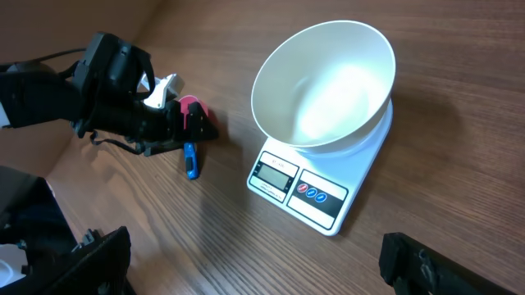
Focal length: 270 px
- closest to fingertips? the white bowl located at (324, 82) / the blue handle located at (191, 160)
A: the blue handle
B: the white bowl
- B
- Give me the range from the camera to the white scale located at (306, 190).
A: 21.8 cm
B: 55.1 cm
C: 13.7 cm
D: 34.6 cm
- D
- Am I to the right of the white scale located at (306, 190), meaning I should slide left?
A: Yes
B: No
- B
